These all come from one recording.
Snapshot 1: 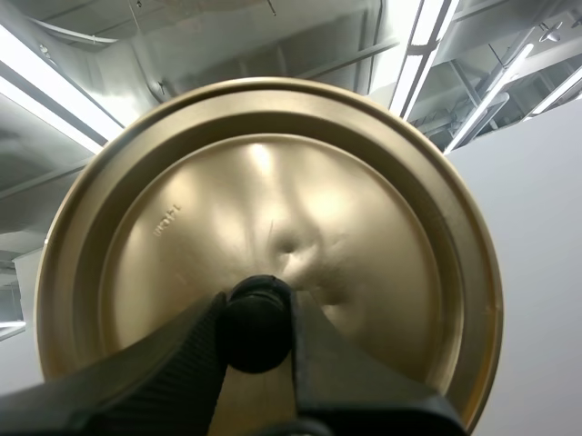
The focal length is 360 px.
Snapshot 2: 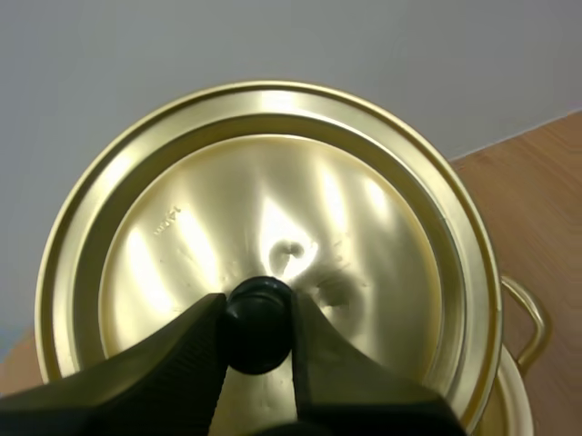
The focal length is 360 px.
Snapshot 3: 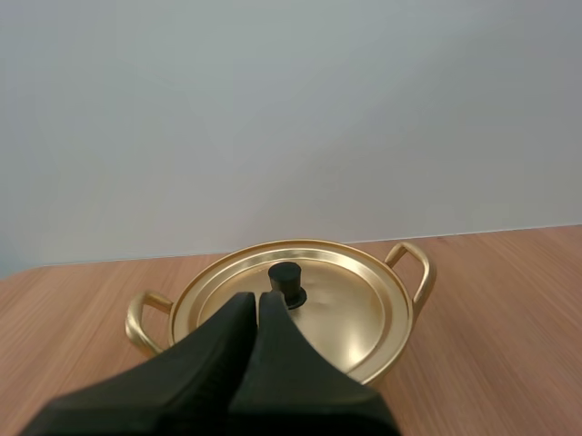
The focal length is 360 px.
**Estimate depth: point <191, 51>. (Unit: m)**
0.34 m

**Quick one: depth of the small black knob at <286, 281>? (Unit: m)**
0.24 m

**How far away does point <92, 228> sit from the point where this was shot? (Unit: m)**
0.43 m

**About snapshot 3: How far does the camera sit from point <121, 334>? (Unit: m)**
0.33 m

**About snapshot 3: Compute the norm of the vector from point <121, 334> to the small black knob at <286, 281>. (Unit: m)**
0.19 m

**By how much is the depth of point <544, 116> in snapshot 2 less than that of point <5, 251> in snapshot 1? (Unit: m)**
2.96 m

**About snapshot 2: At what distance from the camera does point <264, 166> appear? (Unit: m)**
0.16 m

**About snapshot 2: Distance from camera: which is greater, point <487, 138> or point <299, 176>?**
point <487, 138>

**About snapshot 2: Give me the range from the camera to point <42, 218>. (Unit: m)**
0.28 m

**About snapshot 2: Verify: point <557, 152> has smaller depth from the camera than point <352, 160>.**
nope

